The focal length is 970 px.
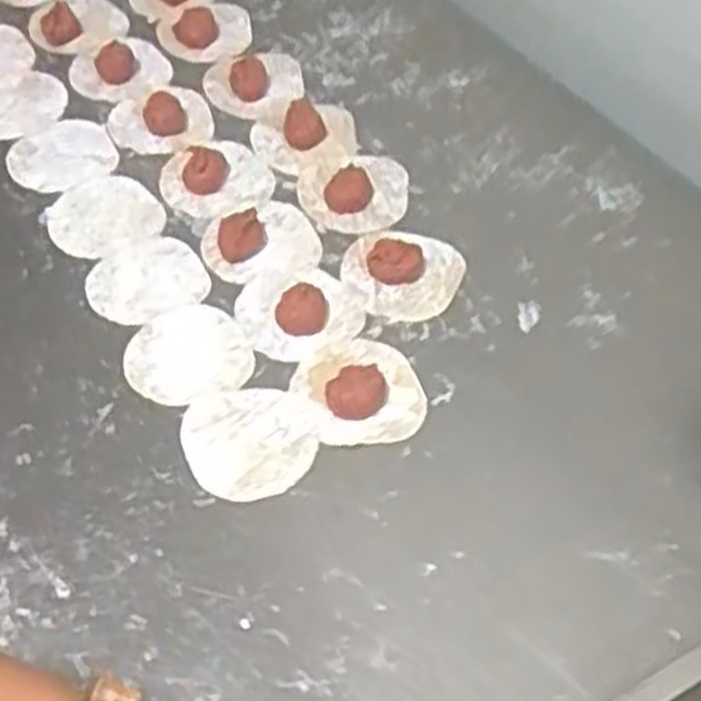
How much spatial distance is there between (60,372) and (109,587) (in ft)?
0.548

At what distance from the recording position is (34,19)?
850 millimetres

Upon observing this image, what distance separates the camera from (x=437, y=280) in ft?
2.229

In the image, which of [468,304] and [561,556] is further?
[468,304]

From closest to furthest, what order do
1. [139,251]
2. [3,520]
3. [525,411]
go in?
1. [3,520]
2. [525,411]
3. [139,251]

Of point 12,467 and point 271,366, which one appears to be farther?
point 271,366

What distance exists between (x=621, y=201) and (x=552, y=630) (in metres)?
0.346

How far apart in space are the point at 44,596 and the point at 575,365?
0.360 meters

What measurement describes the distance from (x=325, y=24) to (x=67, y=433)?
1.466 ft

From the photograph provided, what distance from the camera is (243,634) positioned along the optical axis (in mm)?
514

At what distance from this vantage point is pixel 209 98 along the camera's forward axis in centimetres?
79.8

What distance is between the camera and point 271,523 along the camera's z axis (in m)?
0.558

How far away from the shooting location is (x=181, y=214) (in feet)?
2.334

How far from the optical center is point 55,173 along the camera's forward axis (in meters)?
0.737

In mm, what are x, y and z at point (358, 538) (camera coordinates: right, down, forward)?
(5, 108, 553)

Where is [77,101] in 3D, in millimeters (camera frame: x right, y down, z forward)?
(-221, -201, 787)

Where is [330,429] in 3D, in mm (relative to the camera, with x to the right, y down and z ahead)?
(-12, 49, 599)

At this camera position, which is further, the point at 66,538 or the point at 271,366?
the point at 271,366

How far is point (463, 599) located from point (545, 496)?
0.085 m

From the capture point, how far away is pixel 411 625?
0.523m

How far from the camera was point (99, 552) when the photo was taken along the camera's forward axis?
0.543 m

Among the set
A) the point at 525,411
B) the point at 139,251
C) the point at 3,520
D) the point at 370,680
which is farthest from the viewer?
the point at 139,251

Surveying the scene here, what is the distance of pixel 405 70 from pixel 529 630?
48.8 cm
